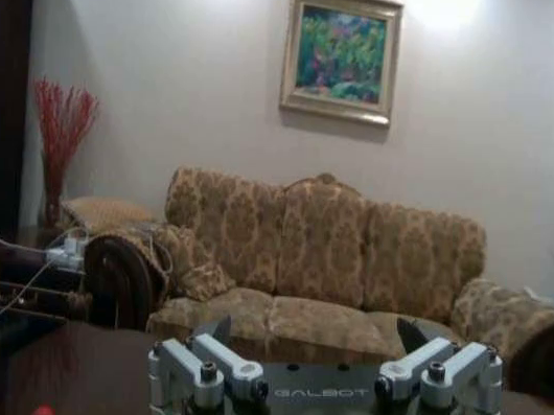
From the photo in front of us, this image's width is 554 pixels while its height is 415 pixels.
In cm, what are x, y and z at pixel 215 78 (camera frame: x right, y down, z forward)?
(-43.3, -69.2, 247.1)

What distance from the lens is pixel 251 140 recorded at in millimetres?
2470

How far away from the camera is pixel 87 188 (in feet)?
8.229

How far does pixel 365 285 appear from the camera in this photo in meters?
2.085

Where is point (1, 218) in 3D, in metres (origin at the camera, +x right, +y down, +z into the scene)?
(-1.883, 0.060, 2.405)

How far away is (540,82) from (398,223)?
4.529ft

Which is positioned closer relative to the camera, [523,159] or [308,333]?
[308,333]

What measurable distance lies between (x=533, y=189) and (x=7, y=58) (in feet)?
12.138

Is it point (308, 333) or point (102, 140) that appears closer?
point (308, 333)

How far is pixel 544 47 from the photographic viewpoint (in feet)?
7.699

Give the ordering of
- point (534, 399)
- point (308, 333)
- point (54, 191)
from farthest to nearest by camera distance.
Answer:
point (54, 191) → point (308, 333) → point (534, 399)

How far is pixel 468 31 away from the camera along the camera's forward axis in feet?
7.784

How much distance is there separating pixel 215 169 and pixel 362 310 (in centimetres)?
125.4

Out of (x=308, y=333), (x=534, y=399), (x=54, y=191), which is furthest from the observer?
(x=54, y=191)

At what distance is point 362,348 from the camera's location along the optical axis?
57.83 inches

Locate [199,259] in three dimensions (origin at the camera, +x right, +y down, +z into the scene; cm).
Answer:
(-41.4, 21.0, 184.6)

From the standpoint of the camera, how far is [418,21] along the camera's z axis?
2388mm

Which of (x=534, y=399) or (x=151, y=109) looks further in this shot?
(x=151, y=109)

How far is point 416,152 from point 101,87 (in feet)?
7.540

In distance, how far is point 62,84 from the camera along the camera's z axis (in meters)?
2.520

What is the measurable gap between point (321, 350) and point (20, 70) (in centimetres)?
247.9

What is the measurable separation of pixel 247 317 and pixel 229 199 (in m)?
0.729

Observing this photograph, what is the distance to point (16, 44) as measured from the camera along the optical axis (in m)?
2.377
